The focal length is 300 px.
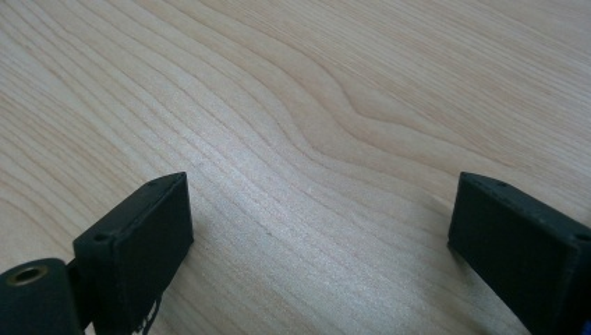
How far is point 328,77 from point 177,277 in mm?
98

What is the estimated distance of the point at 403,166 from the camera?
11.2cm

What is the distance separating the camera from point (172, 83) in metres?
0.132

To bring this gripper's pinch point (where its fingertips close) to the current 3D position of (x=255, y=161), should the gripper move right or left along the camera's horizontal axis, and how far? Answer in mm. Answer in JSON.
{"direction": "left", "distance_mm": 23}

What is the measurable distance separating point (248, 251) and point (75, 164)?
76 millimetres

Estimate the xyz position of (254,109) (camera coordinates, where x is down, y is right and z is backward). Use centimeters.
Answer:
(-2.4, -1.7, -12.5)

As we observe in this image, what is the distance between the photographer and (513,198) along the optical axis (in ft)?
0.223

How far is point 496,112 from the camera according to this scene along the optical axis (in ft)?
0.405

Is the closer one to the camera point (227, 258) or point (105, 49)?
point (227, 258)

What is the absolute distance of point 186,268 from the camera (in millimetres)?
96

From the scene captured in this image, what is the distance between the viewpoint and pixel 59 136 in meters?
0.120

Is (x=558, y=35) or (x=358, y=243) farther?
(x=558, y=35)

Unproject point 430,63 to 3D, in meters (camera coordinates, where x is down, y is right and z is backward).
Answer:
(-0.047, 0.061, -0.137)

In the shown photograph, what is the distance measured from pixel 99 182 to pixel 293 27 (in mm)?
109

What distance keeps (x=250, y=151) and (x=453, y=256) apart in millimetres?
79

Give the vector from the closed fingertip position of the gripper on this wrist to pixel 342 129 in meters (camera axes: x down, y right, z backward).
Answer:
(-0.022, 0.010, -0.008)

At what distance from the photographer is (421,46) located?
14.2 centimetres

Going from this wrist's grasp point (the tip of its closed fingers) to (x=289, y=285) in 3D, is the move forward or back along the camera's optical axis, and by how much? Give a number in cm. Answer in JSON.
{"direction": "back", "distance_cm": 1.9}

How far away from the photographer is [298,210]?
105 mm

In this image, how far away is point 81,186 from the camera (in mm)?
110

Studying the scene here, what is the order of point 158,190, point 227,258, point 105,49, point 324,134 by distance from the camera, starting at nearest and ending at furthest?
point 158,190
point 227,258
point 324,134
point 105,49

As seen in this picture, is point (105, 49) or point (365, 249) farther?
point (105, 49)

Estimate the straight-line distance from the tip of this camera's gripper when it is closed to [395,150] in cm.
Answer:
3.2

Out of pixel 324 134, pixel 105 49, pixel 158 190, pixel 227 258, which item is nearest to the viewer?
pixel 158 190

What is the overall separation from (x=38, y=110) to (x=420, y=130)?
0.516ft

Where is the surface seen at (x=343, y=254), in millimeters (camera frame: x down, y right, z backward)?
(28, 16, -98)

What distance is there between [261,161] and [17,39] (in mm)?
138
